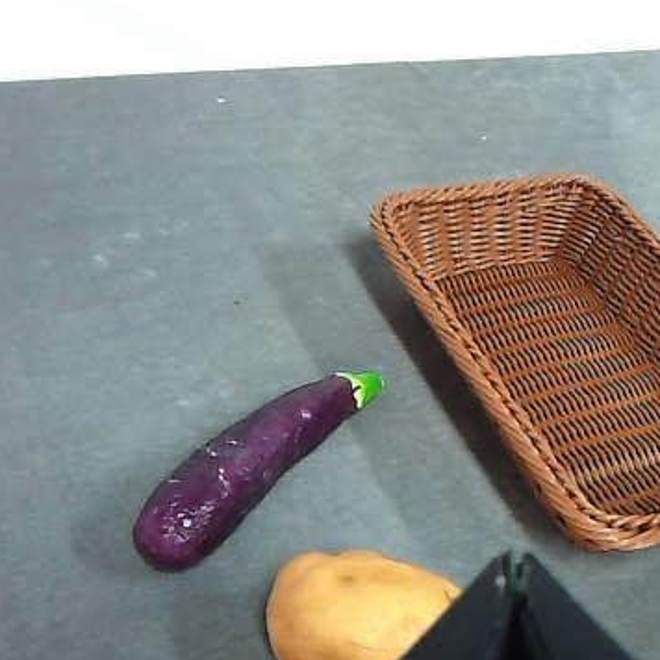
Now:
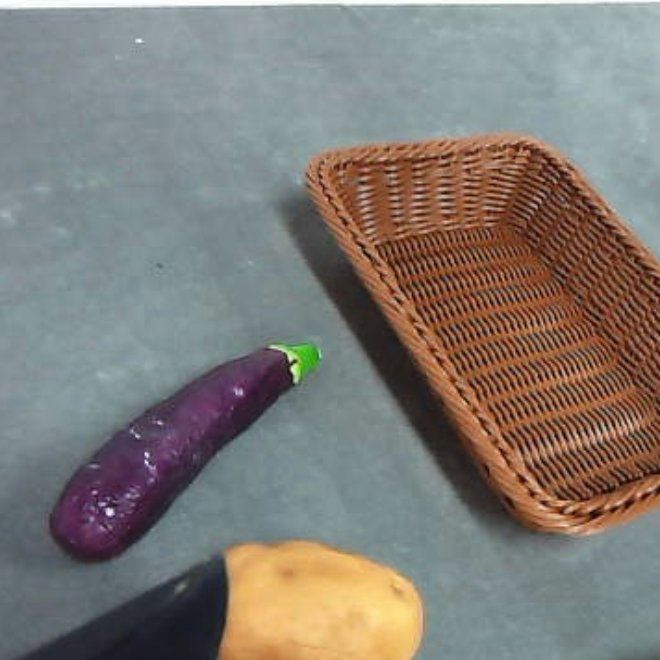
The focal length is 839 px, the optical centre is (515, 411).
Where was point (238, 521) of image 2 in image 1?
[304, 536]
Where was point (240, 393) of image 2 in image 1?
[307, 416]
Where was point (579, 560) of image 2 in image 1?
[632, 578]
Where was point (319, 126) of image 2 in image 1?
[385, 173]
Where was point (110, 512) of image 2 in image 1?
[187, 523]
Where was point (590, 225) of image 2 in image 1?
[641, 256]
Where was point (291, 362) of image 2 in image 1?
[355, 388]
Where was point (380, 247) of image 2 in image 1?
[440, 282]
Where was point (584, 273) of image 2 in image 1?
[637, 302]
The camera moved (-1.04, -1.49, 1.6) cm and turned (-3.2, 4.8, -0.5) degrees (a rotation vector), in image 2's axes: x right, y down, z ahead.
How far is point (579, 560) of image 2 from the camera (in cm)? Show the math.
Same point in image 1: (632, 578)
Lens distortion: small
Corrected for the turn = (632, 578) rotated by (3.2, -4.8, 0.5) degrees = (559, 529)
Disparity in y = 529 - 560 = -31 px
Pixels from centre = 529 - 411 = 118 px
Depth = (focal length * move down - pixels from centre * move ahead) / disparity = (839 * (-1.49) - 118 * 1.6) / (-31) = (-1250.11 - 188.8) / (-31) = -1438.91 / (-31) = 46.4 cm
